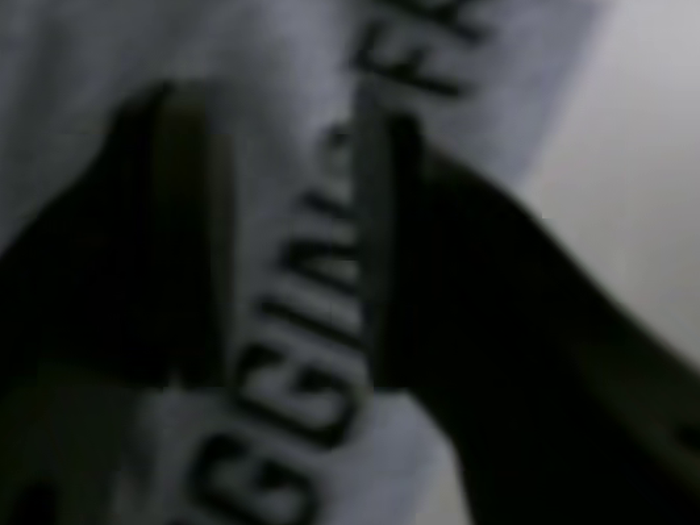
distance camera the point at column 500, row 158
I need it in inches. 8.6 in
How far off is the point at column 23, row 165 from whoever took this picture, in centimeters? 18.9 cm
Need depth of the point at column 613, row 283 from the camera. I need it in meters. 0.246 m
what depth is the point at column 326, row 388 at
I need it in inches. 7.6 in
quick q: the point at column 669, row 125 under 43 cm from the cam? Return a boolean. true
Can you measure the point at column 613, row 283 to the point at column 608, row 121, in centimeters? 5.4 cm
